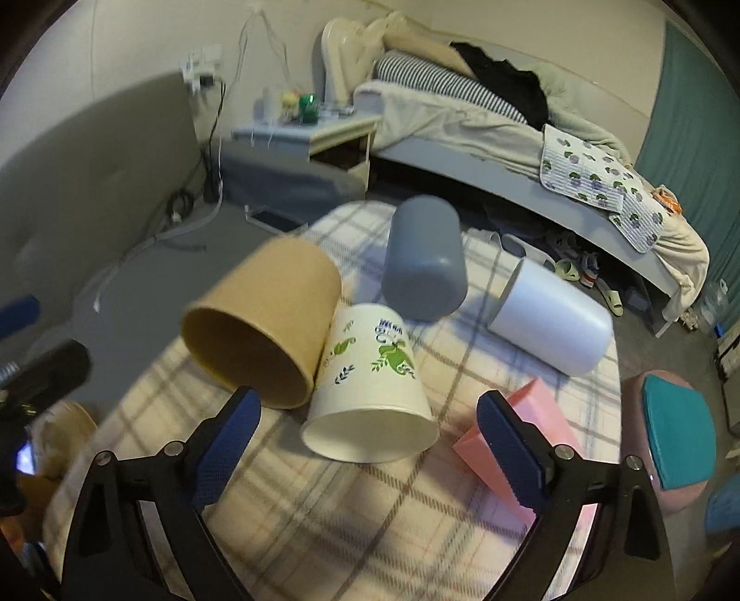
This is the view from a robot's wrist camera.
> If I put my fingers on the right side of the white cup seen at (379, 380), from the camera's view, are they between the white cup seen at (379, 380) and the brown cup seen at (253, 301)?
no
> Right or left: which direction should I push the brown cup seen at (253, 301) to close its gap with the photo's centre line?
right
